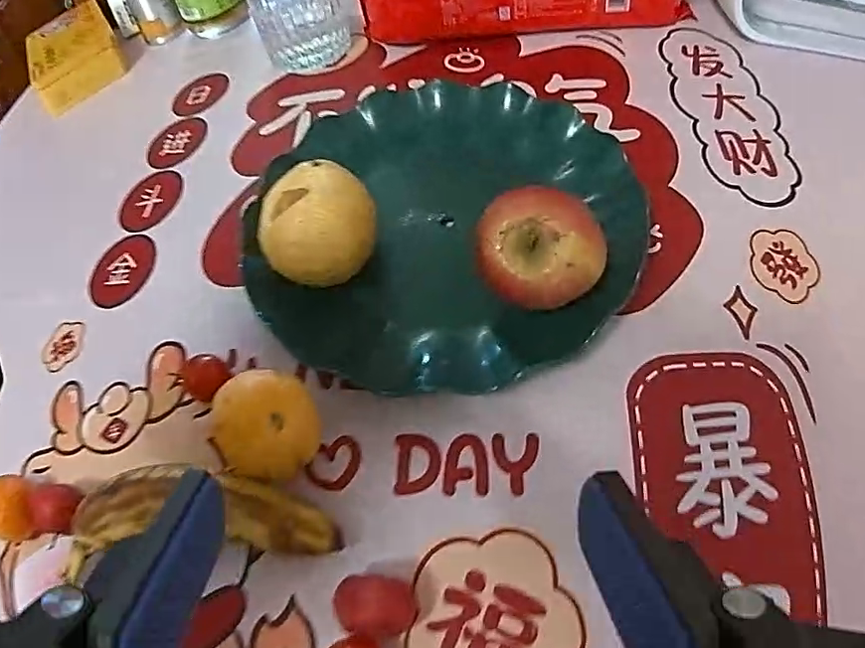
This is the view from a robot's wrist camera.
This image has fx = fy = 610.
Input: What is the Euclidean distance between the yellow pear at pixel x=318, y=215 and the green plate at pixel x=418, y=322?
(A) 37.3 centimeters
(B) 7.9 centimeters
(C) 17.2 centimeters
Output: (B)
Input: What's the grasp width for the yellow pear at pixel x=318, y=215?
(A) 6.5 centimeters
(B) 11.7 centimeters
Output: (A)
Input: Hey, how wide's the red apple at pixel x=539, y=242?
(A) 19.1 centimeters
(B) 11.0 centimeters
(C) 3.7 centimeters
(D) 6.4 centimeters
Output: (D)
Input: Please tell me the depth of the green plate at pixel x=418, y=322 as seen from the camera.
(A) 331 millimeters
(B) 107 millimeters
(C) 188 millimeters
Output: (A)
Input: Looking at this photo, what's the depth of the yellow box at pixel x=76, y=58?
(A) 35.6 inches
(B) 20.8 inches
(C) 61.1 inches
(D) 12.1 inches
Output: (B)
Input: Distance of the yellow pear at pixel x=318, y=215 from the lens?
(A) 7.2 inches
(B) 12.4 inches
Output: (B)
